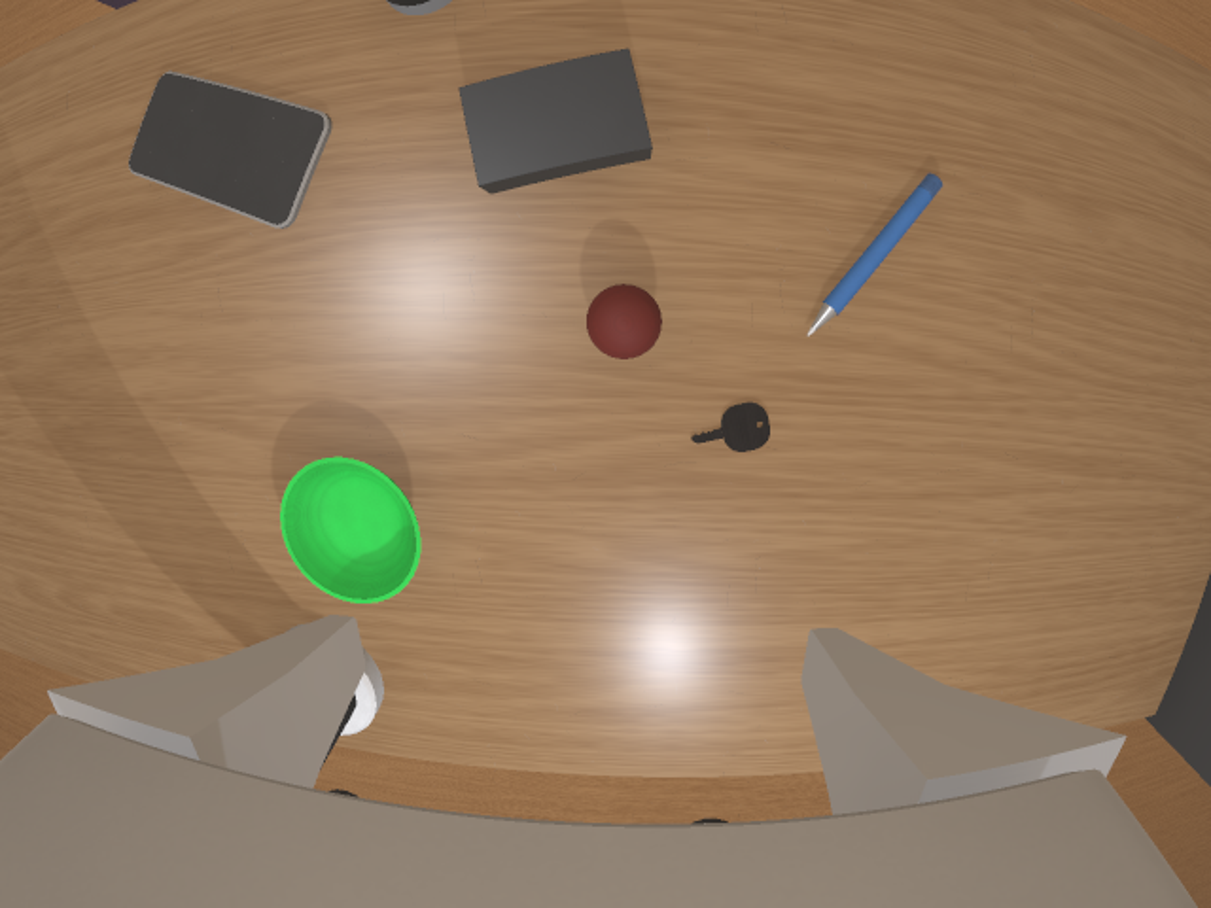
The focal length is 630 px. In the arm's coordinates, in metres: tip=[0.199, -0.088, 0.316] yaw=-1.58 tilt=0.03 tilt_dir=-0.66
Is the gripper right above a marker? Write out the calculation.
Marker: pixel (877, 250)
Where the gripper would land: (611, 397)
Offset right in the picture ≈ 0.149 m
Offset up in the picture ≈ 0.088 m
Picture right, in the arm's axes = (cos(yaw), sin(yaw)) = (cos(-1.58), sin(-1.58)) = (-0.009, -1.000)
Picture up, in the arm's axes = (-sin(yaw), cos(yaw)) = (1.000, -0.009)
Move = offset right × picture right + offset up × picture up = 0.149 × (-0.009, -1.000) + 0.088 × (1.000, -0.009) = (0.087, -0.150) m
Target = tip + move = (0.199, -0.088) + (0.087, -0.150) = (0.286, -0.238) m
Distance to move = √(0.087² + (-0.150)²) = 0.173 m
Lined up (within 0.02 m)? 0.173 ≥ 0.02, so no
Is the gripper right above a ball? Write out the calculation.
Ball: pixel (623, 322)
Where the gripper would land: (611, 397)
Offset right in the picture ≈ 0.007 m
Offset up in the picture ≈ 0.045 m
Picture right, in the arm's axes = (cos(yaw), sin(yaw)) = (cos(-1.58), sin(-1.58)) = (-0.009, -1.000)
Picture up, in the arm's axes = (-sin(yaw), cos(yaw)) = (1.000, -0.009)
Move = offset right × picture right + offset up × picture up = 0.007 × (-0.009, -1.000) + 0.045 × (1.000, -0.009) = (0.045, -0.007) m
Target = tip + move = (0.199, -0.088) + (0.045, -0.007) = (0.244, -0.095) m
Distance to move = √(0.045² + (-0.007)²) = 0.046 m
Lined up (within 0.02 m)? 0.046 ≥ 0.02, so no
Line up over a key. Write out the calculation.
Key: pixel (740, 428)
Where the gripper would land: (611, 397)
Offset right in the picture ≈ 0.074 m
Offset up in the picture ≈ -0.016 m
Picture right, in the arm's axes = (cos(yaw), sin(yaw)) = (cos(-1.58), sin(-1.58)) = (-0.009, -1.000)
Picture up, in the arm's axes = (-sin(yaw), cos(yaw)) = (1.000, -0.009)
Move = offset right × picture right + offset up × picture up = 0.074 × (-0.009, -1.000) + (-0.016) × (1.000, -0.009) = (-0.017, -0.074) m
Target = tip + move = (0.199, -0.088) + (-0.017, -0.074) = (0.182, -0.162) m
Distance to move = √((-0.017)² + (-0.074)²) = 0.076 m
Lined up to begin with (within 0.02 m)? 0.076 ≥ 0.02, so no
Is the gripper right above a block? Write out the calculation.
Block: pixel (555, 122)
Where the gripper would land: (611, 397)
Offset right in the picture ≈ -0.027 m
Offset up in the picture ≈ 0.150 m
Picture right, in the arm's axes = (cos(yaw), sin(yaw)) = (cos(-1.58), sin(-1.58)) = (-0.009, -1.000)
Picture up, in the arm's axes = (-sin(yaw), cos(yaw)) = (1.000, -0.009)
Move = offset right × picture right + offset up × picture up = -0.027 × (-0.009, -1.000) + 0.150 × (1.000, -0.009) = (0.150, 0.026) m
Target = tip + move = (0.199, -0.088) + (0.150, 0.026) = (0.349, -0.062) m
Distance to move = √(0.150² + 0.026²) = 0.152 m
Lined up (within 0.02 m)? 0.152 ≥ 0.02, so no
